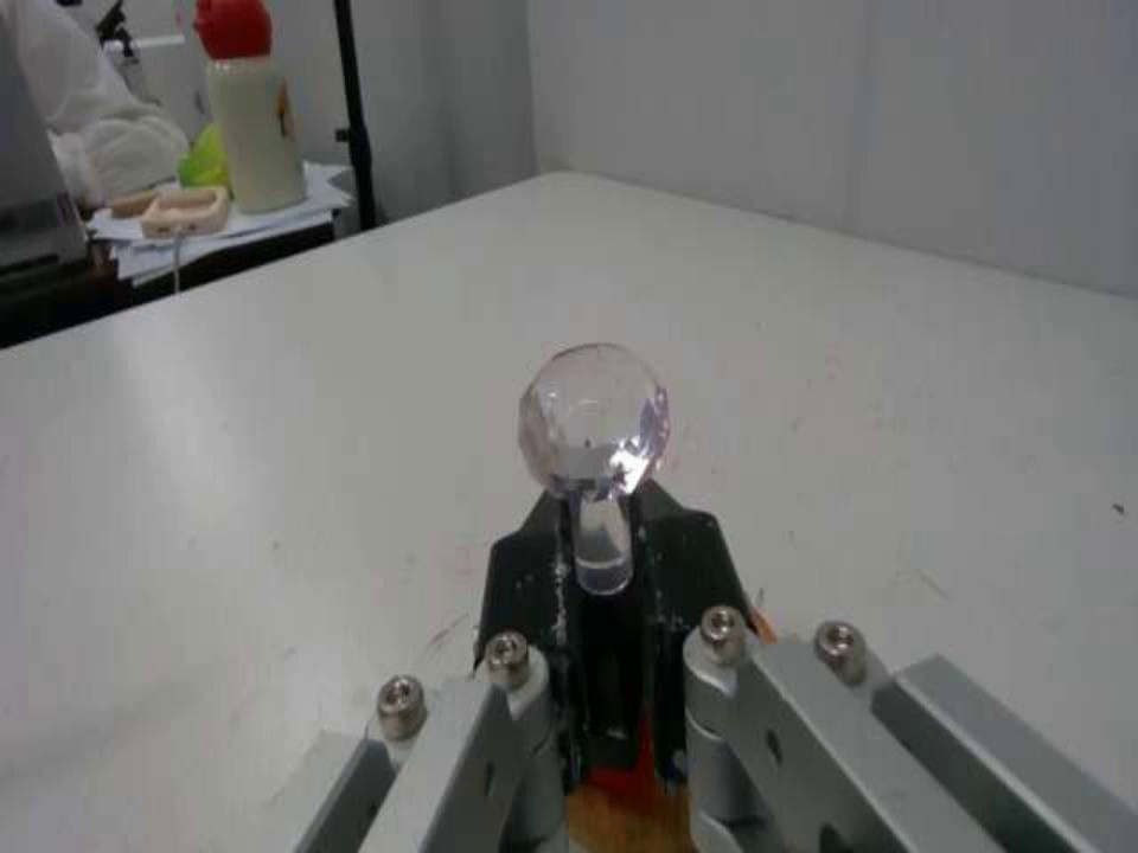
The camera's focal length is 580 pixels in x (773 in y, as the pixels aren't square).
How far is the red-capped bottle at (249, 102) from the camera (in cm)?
62.4
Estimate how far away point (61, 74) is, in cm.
79.2
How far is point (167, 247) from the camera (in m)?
0.59
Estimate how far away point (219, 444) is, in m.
0.26
